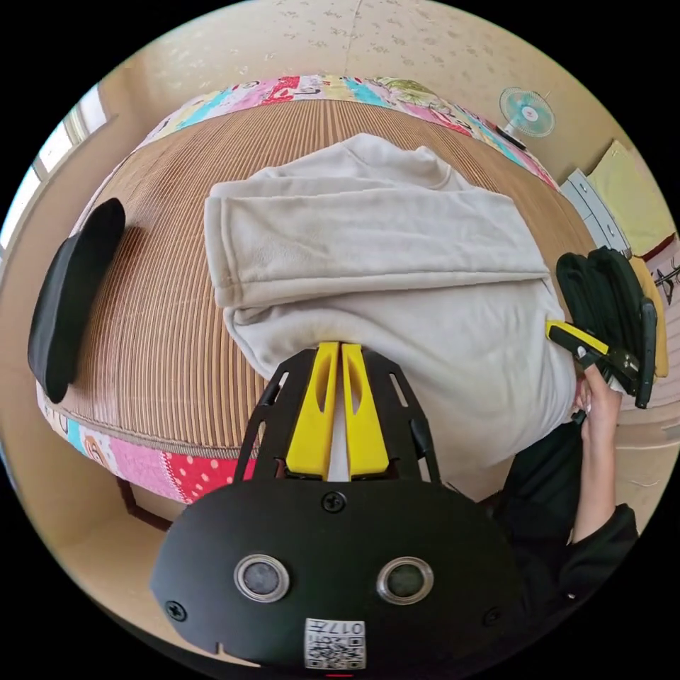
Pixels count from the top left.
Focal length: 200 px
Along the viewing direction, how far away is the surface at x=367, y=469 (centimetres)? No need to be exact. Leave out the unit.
6
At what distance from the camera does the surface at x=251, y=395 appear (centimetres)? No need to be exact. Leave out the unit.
16
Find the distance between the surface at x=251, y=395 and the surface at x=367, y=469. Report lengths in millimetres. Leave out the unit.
136
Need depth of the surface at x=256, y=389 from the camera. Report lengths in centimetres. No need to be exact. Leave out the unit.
16
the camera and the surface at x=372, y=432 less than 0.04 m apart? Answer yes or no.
No
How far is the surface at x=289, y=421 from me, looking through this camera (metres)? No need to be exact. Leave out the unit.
0.07
